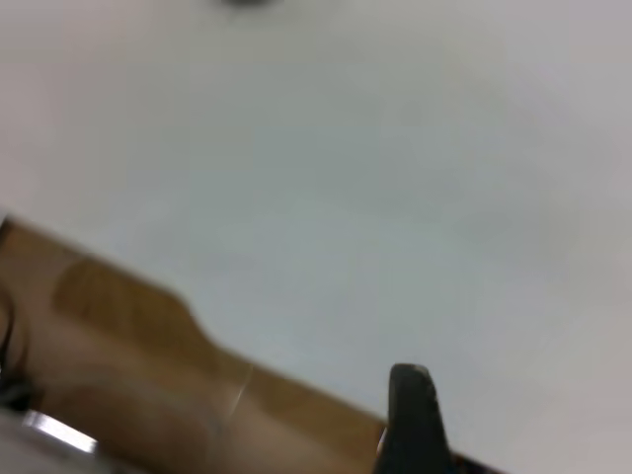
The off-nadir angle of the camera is 16 degrees.
